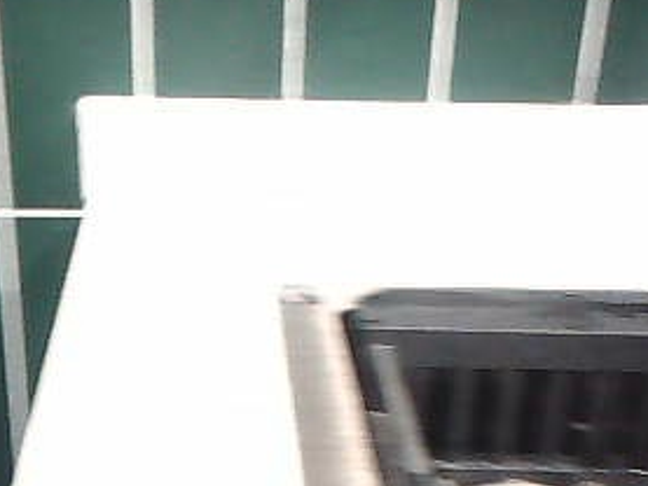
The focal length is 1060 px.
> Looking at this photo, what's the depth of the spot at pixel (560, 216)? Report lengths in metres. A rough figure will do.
0.58 metres.
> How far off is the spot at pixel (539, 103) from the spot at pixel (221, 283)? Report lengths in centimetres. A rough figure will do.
21 centimetres.
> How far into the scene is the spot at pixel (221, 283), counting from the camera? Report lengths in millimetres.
475 millimetres.
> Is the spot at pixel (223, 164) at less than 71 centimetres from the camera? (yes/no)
Yes.
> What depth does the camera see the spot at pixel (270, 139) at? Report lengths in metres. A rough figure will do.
0.55 metres.
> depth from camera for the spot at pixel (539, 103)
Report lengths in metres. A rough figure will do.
0.57 metres.
